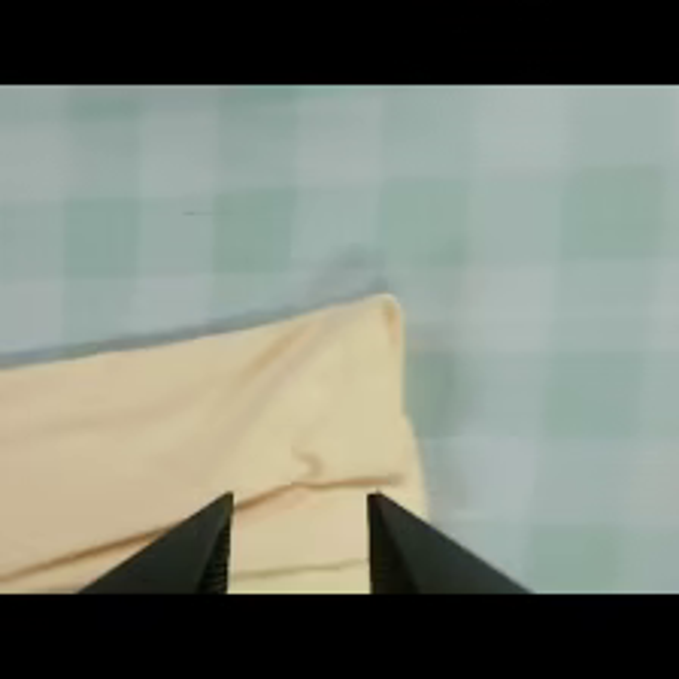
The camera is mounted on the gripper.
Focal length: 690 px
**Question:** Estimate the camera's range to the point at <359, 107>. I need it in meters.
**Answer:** 0.319 metres.

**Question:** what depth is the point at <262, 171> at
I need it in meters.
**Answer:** 0.333 metres.

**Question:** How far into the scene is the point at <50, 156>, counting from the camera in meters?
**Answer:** 0.357 metres.

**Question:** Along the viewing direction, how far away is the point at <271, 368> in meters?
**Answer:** 0.326 metres.

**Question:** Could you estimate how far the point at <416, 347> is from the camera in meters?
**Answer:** 0.323 metres.

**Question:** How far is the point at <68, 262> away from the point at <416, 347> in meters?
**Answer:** 0.183 metres.

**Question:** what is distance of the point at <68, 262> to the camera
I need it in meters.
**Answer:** 0.358 metres.

